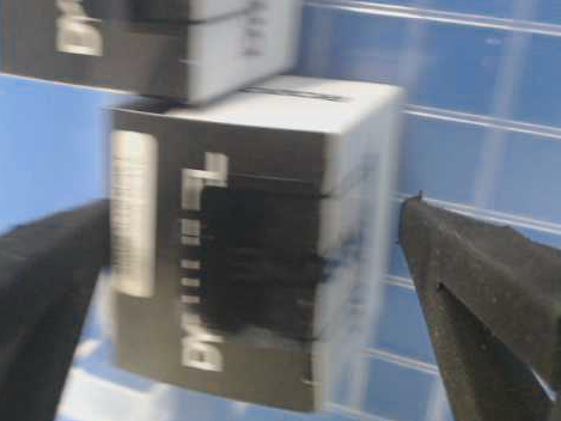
- box in frame: Yes.
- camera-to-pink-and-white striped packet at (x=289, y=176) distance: No pink-and-white striped packet in view.
